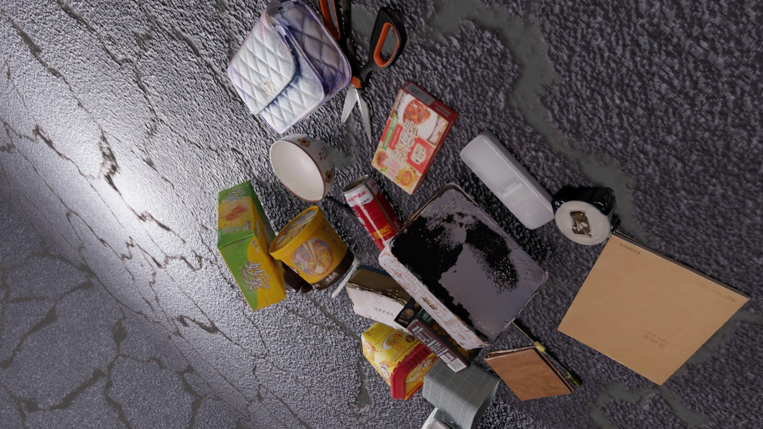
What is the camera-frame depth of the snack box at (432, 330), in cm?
84.1
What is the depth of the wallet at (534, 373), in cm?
89.0
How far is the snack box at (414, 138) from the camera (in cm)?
72.3
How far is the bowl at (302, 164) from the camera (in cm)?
86.2
